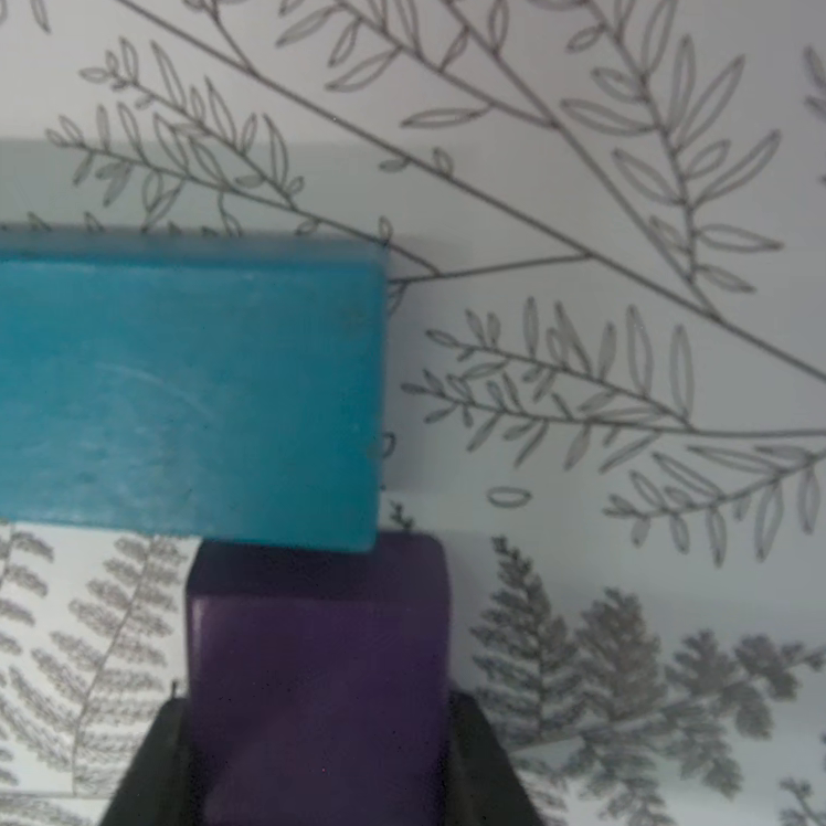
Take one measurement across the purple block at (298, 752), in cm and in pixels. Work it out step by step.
Physical size ≈ 2.7 cm
Opposite edges: (194, 752), (443, 752)
Apparent size = 443 - 194 = 249 px
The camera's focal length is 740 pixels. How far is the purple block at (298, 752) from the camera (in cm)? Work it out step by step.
Distance = focal length · physical size / apparent size = 740 · 2.7 / 249 = 8.0 cm
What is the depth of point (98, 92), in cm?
8.6
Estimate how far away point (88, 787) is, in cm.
10.7
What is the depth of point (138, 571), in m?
0.099
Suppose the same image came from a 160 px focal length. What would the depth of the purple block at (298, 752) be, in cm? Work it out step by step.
Distance = focal length · physical size / apparent size = 160 · 2.7 / 249 = 1.7 cm
